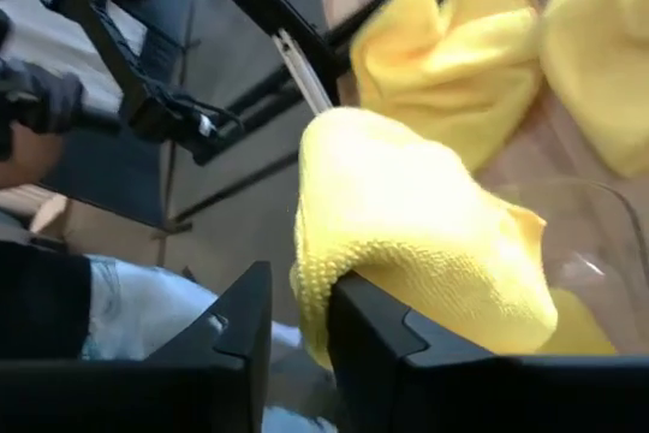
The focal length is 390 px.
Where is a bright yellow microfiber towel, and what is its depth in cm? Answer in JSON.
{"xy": [446, 58], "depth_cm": 37.5}
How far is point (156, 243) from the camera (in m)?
2.592
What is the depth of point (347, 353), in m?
0.083
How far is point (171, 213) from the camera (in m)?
2.616
